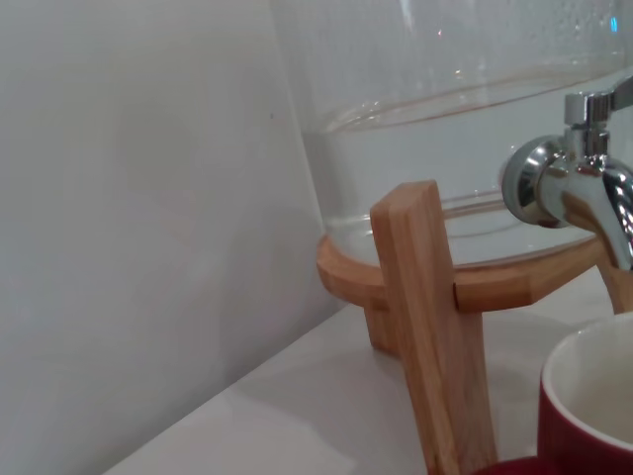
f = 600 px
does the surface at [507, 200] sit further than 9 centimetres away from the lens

Yes

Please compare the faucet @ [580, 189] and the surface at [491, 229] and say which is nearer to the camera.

The faucet @ [580, 189]

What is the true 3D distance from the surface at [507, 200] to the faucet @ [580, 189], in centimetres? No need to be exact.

3 centimetres

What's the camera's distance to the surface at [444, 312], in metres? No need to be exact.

0.22 metres

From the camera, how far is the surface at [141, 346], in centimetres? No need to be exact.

37 centimetres

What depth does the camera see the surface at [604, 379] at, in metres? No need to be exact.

0.20 metres

